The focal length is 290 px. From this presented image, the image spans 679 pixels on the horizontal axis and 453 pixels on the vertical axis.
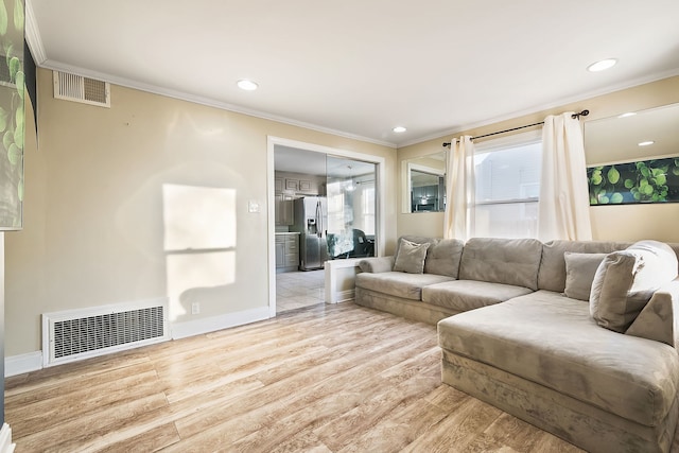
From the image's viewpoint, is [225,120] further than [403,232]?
No

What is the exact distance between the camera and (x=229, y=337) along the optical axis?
2854mm

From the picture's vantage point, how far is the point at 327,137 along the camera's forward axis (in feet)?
13.3

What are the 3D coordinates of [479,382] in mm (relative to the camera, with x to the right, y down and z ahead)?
(876, 979, 1809)

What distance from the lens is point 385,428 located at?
1.55 meters

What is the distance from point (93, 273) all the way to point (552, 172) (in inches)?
178

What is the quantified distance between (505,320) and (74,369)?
10.5 feet

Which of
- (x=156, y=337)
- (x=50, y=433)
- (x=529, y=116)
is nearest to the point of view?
(x=50, y=433)

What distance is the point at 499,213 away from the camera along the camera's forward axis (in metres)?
3.65

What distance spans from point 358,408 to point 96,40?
3.04m

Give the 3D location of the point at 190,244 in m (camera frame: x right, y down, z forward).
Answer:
(-1.51, 0.18, 2.93)

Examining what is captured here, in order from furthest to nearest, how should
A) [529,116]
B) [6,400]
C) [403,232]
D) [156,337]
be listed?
1. [403,232]
2. [529,116]
3. [156,337]
4. [6,400]

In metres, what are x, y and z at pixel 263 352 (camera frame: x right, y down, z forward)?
(-0.66, 1.10, 2.50)

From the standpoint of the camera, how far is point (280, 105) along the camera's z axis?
3.19m

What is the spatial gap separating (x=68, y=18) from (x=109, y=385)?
244 centimetres

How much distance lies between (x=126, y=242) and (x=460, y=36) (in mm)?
3202

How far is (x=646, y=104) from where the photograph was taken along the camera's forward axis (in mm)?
2598

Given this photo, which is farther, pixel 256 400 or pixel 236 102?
pixel 236 102

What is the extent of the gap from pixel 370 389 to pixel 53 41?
3.29 metres

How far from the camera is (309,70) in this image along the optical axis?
246 centimetres

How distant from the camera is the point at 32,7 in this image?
1.73m

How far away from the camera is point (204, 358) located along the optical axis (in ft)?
7.94

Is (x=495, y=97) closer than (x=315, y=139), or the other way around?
(x=495, y=97)
